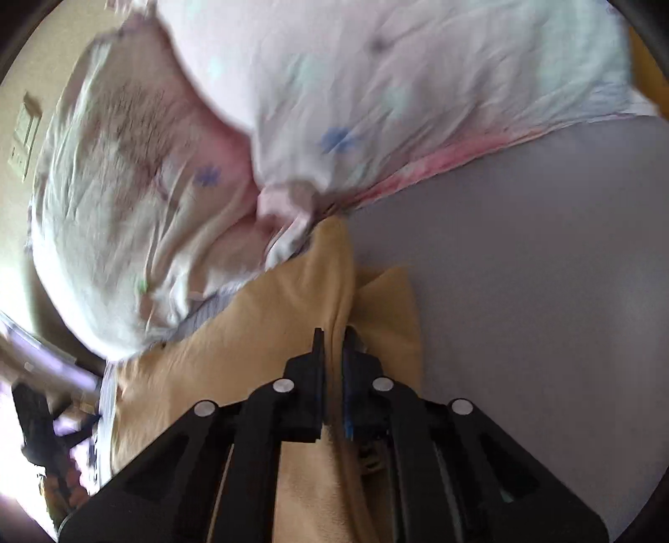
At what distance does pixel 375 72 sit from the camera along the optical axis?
0.342 ft

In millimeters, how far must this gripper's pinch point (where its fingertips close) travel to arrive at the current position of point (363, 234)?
87

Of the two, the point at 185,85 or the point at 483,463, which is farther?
the point at 185,85

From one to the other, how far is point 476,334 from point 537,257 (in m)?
0.054

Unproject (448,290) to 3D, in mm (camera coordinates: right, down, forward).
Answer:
(59, 9, 126)

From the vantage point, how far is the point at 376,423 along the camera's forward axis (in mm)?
68

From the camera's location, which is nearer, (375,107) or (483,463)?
(483,463)

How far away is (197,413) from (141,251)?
17.5 centimetres

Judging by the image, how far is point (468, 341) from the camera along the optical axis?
0.357 ft

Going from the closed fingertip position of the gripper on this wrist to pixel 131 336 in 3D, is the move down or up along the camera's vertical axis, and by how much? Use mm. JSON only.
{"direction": "down", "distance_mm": 31}

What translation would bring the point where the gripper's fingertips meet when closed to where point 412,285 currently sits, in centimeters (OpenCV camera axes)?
(4.2, -3.0, 1.0)

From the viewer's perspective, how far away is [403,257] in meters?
0.153

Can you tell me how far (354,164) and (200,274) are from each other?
152mm

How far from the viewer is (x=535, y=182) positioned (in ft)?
0.400

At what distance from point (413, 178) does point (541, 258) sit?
112 mm

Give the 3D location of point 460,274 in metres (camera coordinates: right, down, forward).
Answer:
(0.066, 0.000, 0.126)

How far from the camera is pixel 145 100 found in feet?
0.416

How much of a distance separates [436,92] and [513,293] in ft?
0.381

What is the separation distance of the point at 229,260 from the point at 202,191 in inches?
2.47

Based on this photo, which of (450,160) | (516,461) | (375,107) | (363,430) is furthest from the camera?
(450,160)

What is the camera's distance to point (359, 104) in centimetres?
12.2

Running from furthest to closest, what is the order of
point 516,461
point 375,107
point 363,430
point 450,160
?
point 450,160, point 375,107, point 363,430, point 516,461

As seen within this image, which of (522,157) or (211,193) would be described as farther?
(211,193)

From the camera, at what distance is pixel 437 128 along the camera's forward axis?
0.453 feet

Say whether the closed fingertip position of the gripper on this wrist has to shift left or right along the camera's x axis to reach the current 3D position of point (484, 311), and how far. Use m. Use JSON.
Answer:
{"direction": "right", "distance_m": 0.072}

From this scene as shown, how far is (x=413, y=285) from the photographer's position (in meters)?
0.139

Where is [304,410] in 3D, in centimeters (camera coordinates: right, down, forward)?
(-0.9, 4.2, 7.1)
